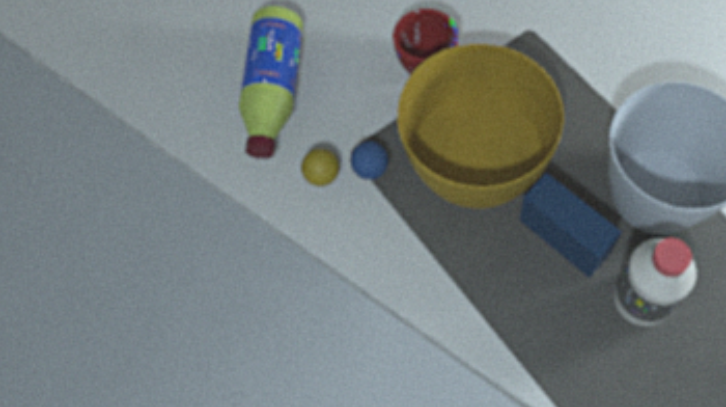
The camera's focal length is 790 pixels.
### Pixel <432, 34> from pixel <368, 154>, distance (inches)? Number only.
6.7

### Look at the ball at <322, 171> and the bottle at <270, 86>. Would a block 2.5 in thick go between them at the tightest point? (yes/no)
No

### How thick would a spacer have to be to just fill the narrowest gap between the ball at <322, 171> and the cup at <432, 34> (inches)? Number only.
4.8

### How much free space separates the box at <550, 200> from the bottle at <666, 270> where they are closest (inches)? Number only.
0.8

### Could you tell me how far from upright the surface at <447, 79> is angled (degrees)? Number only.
11

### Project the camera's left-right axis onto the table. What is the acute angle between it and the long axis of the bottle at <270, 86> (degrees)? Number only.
87

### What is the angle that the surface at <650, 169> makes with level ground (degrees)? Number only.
0

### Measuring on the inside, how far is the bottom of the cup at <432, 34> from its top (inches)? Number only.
2.2

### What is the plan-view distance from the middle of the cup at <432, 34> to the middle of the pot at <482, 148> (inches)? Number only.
4.8

